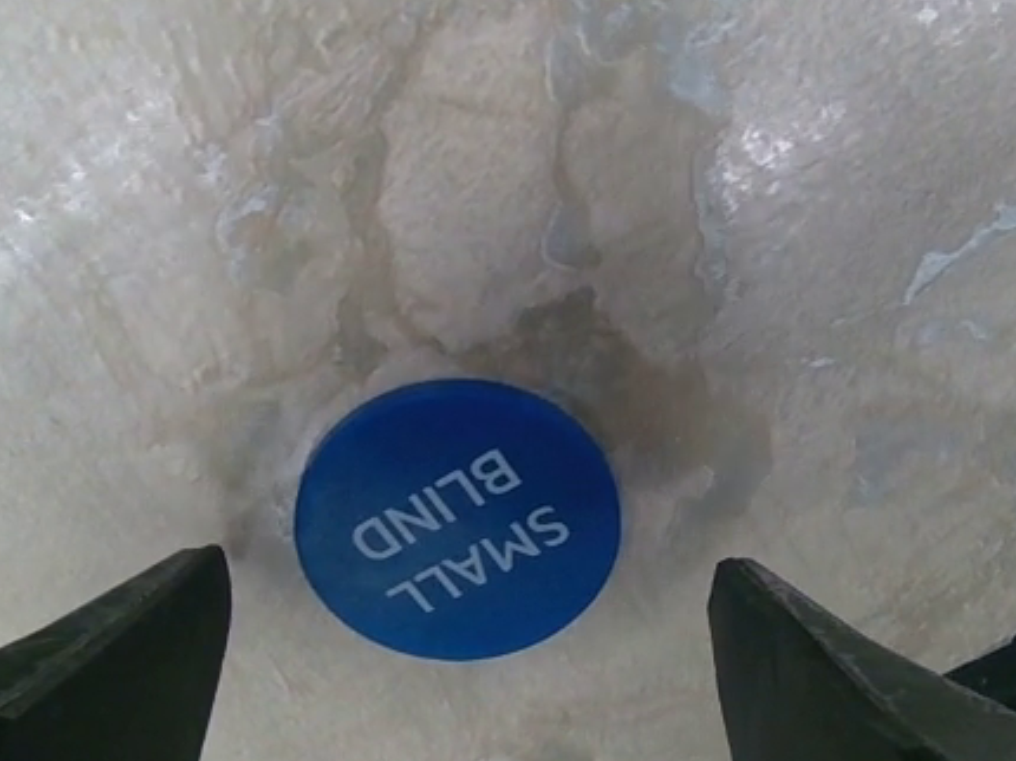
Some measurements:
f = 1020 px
Q1. Teleop here, how wide is the blue disc so I can set the jaws?
A1. 4.8 cm

Q2. So how far away from us is the blue disc in this picture?
A2. 15.2 cm

